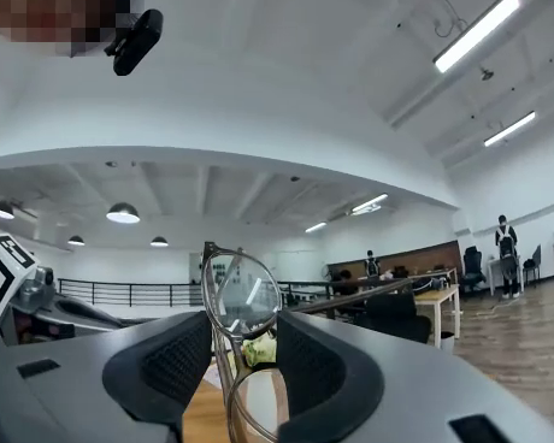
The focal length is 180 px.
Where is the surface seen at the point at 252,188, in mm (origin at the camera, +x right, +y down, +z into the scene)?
(-697, -953, 5118)

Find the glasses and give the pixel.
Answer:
(240, 288)

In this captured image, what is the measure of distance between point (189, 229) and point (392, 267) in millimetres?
6867

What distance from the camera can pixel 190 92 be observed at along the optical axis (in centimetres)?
137.1

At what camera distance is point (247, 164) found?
151.9 cm

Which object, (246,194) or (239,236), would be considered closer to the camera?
(246,194)

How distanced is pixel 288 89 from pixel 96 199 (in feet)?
17.359

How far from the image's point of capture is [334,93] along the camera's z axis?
2430 mm

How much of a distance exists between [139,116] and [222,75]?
1040 mm

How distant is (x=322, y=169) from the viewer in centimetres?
175.0

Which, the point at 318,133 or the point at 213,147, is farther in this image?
the point at 318,133

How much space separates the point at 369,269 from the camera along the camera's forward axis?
5459 millimetres

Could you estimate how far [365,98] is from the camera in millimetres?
2548

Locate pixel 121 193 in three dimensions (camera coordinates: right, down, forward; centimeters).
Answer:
(-402.2, -75.3, 368.1)

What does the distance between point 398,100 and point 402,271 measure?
4.110 m

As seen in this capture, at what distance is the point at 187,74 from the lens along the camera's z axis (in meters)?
1.413

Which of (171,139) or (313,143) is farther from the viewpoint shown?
(313,143)

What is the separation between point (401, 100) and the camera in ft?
8.294
